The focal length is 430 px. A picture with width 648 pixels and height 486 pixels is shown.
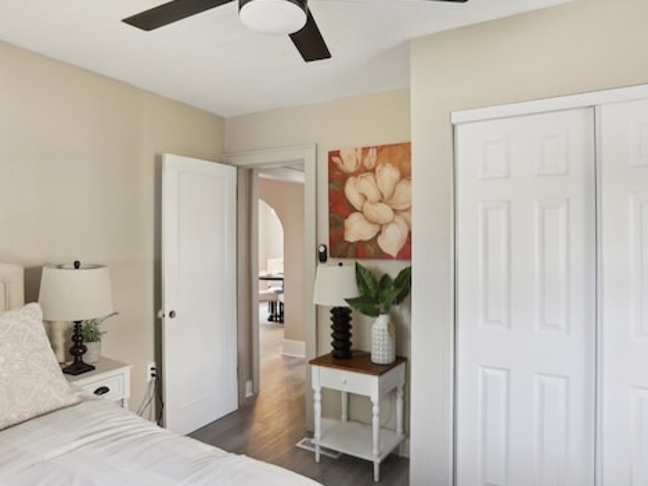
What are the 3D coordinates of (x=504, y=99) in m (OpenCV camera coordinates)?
(0.85, -0.67, 2.00)

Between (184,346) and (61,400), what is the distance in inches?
60.0

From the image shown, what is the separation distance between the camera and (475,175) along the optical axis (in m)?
2.08

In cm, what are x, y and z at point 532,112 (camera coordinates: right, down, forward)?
(95, -59, 194)

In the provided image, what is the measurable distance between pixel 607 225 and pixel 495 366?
2.65 feet

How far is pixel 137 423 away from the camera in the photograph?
1.63 meters

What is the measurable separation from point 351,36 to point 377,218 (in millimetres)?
1197

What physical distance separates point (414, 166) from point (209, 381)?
2.38 meters

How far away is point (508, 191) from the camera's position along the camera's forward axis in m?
2.00

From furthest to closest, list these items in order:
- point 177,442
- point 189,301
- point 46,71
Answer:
point 189,301 → point 46,71 → point 177,442

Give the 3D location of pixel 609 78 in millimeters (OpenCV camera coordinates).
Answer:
(1213, -697, 1790)

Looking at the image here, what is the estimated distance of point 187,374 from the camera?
3255 mm

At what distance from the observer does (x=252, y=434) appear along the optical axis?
3249 mm

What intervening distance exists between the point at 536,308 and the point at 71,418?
1964 mm

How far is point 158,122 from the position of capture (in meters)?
3.21

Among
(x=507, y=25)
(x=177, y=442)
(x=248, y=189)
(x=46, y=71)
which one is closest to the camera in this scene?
(x=177, y=442)

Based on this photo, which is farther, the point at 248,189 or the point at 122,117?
the point at 248,189

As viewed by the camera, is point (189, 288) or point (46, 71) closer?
point (46, 71)

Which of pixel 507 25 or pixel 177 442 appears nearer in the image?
pixel 177 442

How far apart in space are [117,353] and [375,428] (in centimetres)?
176

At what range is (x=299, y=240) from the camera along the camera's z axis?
5.44m

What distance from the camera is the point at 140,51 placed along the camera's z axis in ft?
8.13

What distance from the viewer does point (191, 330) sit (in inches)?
129
